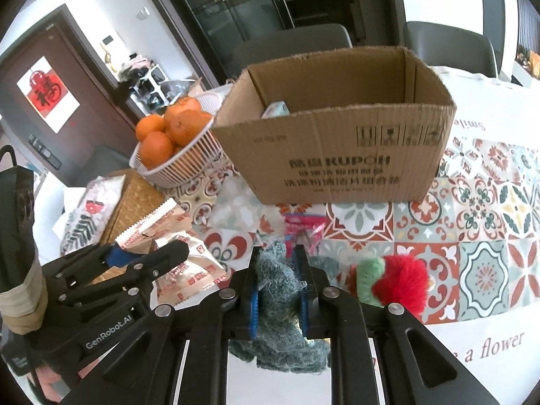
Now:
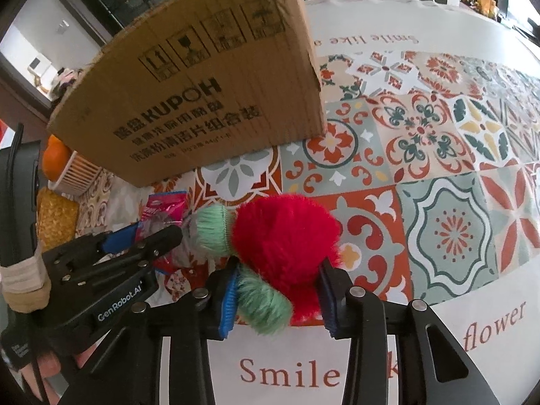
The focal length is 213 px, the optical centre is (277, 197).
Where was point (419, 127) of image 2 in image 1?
[477, 205]
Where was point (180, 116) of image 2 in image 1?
[351, 169]
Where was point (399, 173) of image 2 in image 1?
[461, 235]
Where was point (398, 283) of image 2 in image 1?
[451, 303]
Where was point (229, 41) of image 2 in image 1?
[411, 141]
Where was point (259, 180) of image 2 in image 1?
[378, 224]
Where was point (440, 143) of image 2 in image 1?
[487, 218]
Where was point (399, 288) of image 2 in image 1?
[452, 306]
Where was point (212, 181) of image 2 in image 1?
[341, 216]
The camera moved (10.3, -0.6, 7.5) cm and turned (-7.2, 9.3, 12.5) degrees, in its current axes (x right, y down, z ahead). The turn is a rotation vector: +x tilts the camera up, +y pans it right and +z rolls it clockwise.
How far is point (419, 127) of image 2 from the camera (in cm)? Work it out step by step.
Match in image 1: (477, 205)
Lens distortion: too large to triangulate
Depth by eye ≈ 16.1 cm
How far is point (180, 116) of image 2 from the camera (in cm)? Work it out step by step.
Match in image 1: (351, 169)
Lens distortion: too large to triangulate
Depth by eye ≈ 13.6 cm
